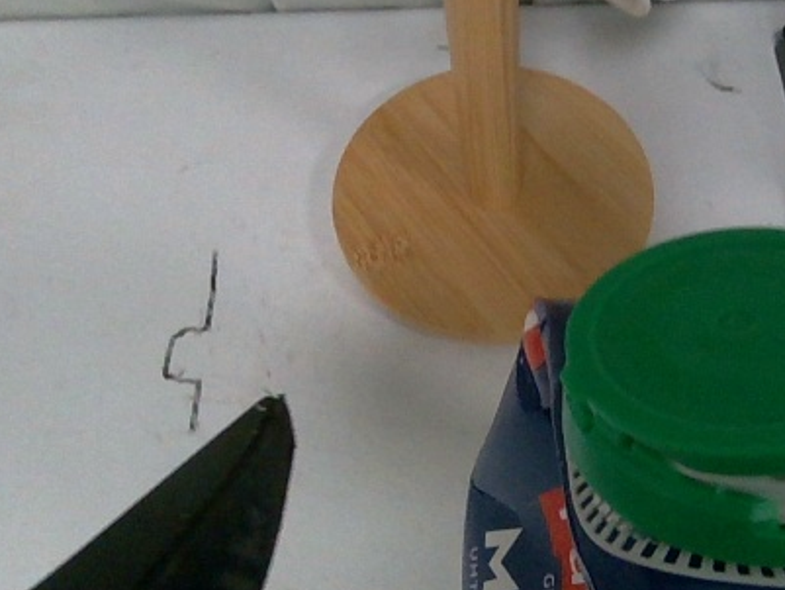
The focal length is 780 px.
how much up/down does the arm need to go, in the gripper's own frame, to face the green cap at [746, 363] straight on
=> 30 millimeters up
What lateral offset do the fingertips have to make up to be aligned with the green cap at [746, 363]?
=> 10 millimeters to the right
